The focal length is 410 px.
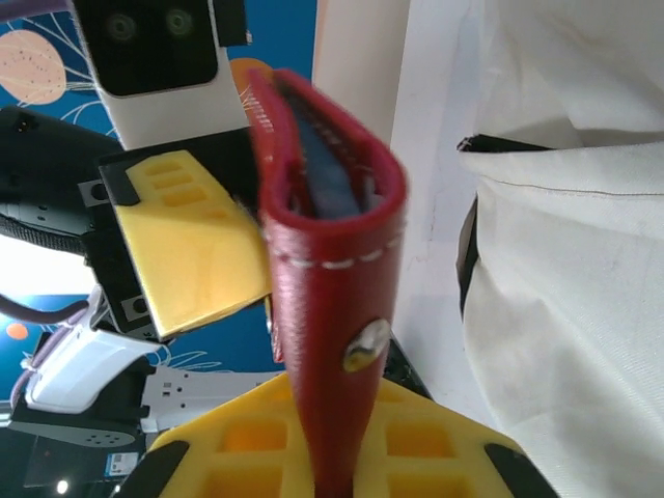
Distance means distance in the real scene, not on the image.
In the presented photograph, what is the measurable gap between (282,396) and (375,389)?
30 millimetres

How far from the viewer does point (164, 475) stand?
5.5 cm

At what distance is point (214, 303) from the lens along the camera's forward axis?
9.4 cm

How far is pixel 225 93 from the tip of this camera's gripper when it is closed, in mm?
116

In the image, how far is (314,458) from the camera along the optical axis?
5.6 cm

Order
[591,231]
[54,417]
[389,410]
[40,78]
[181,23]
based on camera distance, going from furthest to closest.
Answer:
[40,78], [54,417], [591,231], [181,23], [389,410]

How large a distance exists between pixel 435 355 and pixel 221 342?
480 millimetres

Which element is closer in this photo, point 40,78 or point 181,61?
point 181,61

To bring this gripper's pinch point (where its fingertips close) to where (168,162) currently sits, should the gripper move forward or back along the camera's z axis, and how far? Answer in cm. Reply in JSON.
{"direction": "forward", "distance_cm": 2.8}

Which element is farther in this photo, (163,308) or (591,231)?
(591,231)

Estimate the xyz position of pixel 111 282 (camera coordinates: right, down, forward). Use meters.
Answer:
(-0.081, 0.013, 0.151)

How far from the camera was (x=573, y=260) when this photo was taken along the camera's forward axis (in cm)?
21.6

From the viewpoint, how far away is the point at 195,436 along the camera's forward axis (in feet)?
0.211

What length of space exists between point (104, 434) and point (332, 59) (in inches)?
24.44

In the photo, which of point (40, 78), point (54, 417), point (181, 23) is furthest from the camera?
point (40, 78)

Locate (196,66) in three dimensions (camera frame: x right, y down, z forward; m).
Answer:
(-0.047, -0.064, 0.144)

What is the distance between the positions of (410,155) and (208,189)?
1.717 feet

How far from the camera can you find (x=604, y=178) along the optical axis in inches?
7.28

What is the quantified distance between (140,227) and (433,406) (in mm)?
75

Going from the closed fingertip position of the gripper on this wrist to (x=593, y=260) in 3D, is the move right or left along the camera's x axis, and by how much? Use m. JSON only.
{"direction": "right", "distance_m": 0.131}

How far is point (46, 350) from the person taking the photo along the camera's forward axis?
0.365m

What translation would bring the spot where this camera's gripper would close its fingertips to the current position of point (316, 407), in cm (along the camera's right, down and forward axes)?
(-0.3, -1.3, -4.1)

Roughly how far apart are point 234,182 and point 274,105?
0.301 ft

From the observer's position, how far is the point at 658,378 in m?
0.168

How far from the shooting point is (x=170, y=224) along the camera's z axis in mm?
93

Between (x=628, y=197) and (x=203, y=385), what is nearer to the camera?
(x=628, y=197)

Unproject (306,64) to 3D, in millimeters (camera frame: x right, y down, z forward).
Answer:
(-37, -305, 677)
